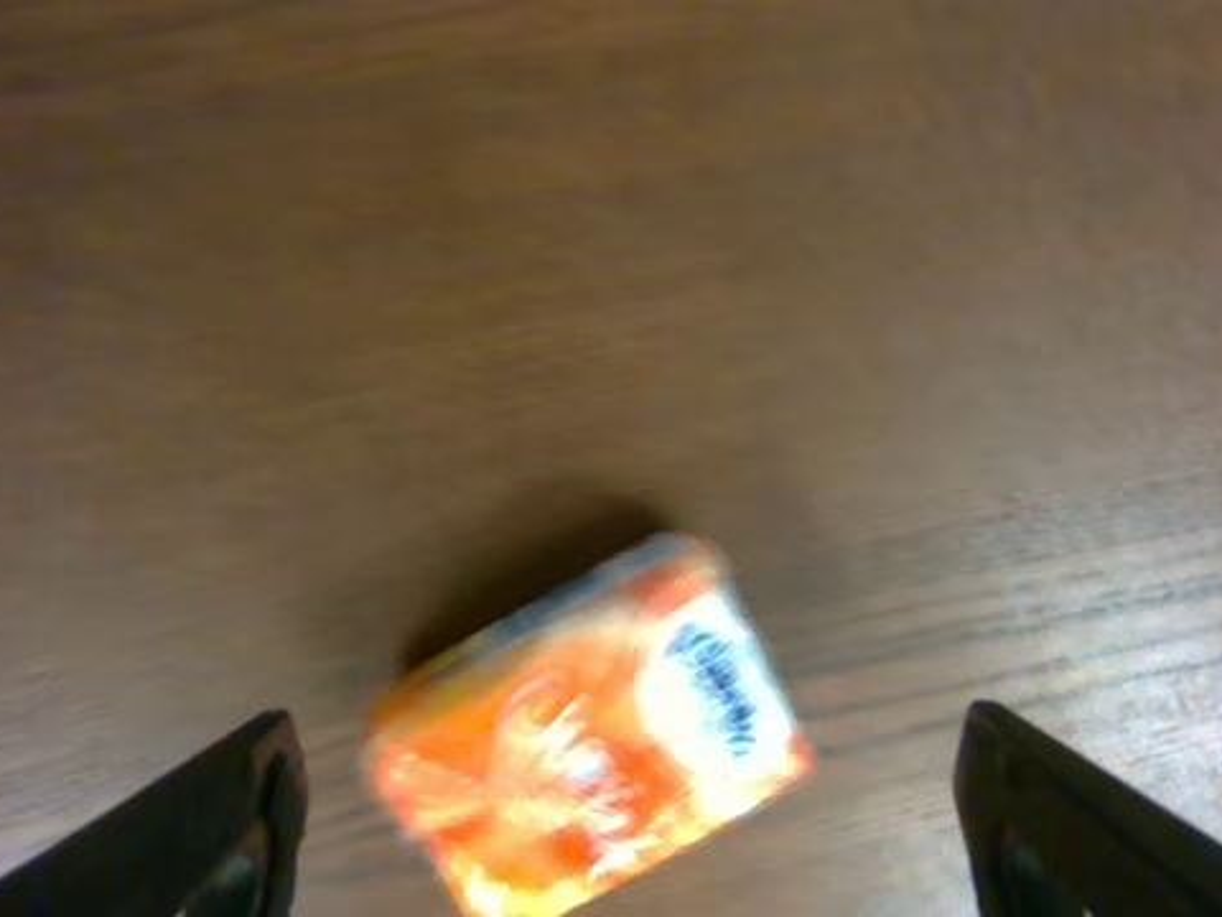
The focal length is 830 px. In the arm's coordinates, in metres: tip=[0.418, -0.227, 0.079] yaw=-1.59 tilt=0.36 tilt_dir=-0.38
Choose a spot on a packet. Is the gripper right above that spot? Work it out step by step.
Packet: at (591, 734)
Spot straight below the gripper: (589, 605)
Gap right in the image ≈ 0.000 m
Gap up in the image ≈ -0.023 m
Image right, in the arm's axes = (cos(yaw), sin(yaw)) = (cos(-1.59), sin(-1.59)) = (-0.019, -1.000)
Image up, in the arm's axes = (-sin(yaw), cos(yaw)) = (1.000, -0.019)
Move = gap right × image right + gap up × image up = 0.000 × (-0.019, -1.000) + (-0.023) × (1.000, -0.019) = (-0.023, 0.000) m
New position = tip + move = (0.418, -0.227) + (-0.023, 0.000) = (0.395, -0.227) m
Length of the move = √((-0.023)² + 0.000²) = 0.023 m
Lined up (within 0.02 m)? 0.023 ≥ 0.02, so no
